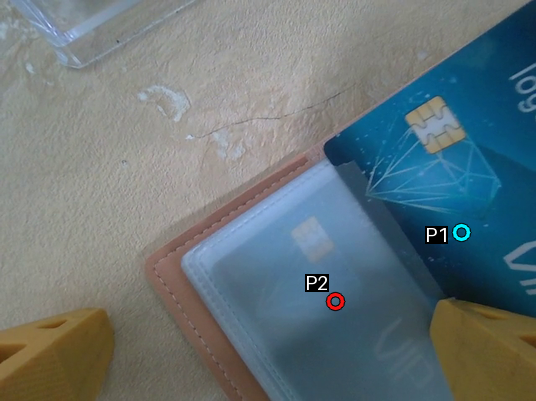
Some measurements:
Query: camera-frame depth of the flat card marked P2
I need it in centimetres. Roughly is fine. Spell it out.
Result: ten centimetres
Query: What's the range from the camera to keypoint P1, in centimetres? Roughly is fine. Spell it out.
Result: eight centimetres
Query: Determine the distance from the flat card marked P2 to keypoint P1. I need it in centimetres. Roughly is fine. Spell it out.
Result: four centimetres
